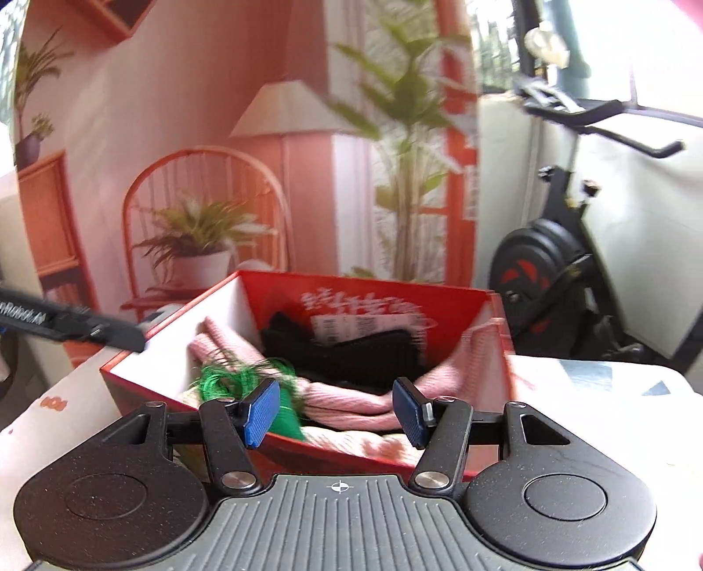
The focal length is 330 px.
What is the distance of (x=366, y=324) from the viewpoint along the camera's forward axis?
1.221ft

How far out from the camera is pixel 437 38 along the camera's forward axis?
57.8cm

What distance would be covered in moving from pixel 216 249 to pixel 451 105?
0.677m

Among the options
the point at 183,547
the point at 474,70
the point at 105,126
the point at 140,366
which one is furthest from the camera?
the point at 474,70

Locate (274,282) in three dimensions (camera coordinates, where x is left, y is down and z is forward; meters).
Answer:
(0.075, -0.030, 0.393)

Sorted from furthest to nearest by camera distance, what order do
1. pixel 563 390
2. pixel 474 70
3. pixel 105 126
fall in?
pixel 474 70
pixel 105 126
pixel 563 390

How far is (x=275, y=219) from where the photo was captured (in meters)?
0.733

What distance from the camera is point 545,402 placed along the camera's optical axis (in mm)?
328

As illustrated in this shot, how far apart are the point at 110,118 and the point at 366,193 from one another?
65.3cm

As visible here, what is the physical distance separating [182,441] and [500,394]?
194 mm

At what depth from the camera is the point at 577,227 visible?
0.714 meters

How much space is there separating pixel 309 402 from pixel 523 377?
290mm

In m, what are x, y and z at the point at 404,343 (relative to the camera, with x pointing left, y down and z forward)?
(-0.075, 0.040, 0.355)

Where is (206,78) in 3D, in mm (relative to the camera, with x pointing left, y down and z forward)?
(285, -501, 551)

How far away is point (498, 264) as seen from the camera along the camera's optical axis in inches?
42.74

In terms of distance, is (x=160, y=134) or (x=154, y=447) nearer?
(x=154, y=447)

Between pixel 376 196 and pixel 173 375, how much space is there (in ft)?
2.012

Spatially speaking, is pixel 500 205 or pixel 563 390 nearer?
pixel 563 390

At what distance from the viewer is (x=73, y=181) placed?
1.853ft

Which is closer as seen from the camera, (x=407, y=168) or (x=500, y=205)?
(x=407, y=168)

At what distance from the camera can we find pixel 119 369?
0.231 m

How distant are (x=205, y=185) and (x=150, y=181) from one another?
0.138 m

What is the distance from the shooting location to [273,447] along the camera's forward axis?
0.539 ft
